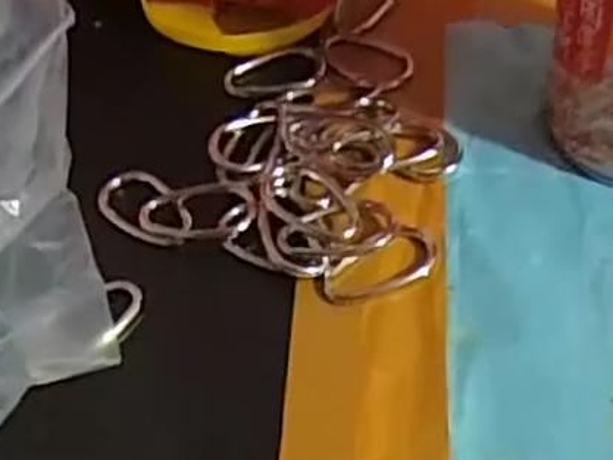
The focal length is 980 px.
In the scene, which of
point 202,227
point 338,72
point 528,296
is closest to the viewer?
point 528,296

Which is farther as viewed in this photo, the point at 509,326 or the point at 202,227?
the point at 202,227

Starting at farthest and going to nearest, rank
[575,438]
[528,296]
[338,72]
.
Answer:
[338,72] → [528,296] → [575,438]

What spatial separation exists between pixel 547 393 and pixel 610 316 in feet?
0.097

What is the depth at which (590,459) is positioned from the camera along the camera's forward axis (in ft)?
0.754

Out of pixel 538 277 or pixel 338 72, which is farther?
pixel 338 72

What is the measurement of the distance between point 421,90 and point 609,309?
0.322 ft

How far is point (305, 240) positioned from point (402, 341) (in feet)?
0.139

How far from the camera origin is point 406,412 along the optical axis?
245mm

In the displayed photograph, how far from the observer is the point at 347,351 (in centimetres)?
25.9

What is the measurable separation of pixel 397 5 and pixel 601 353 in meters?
0.155

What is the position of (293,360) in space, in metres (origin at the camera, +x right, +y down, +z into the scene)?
(-0.003, 0.035, 0.259)

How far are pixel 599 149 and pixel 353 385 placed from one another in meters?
0.097

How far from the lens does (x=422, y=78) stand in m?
0.319

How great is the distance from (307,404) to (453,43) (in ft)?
0.467

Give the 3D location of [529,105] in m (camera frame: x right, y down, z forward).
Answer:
(0.070, -0.039, 0.308)

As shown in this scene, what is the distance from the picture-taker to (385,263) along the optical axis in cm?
27.4

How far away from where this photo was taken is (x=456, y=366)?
9.82 inches

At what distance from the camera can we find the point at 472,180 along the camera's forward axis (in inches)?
11.41

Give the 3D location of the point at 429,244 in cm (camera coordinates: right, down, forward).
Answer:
(3.5, 0.4, 27.6)

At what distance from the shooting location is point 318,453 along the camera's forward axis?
242 millimetres

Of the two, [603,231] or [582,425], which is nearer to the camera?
[582,425]

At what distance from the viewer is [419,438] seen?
240mm
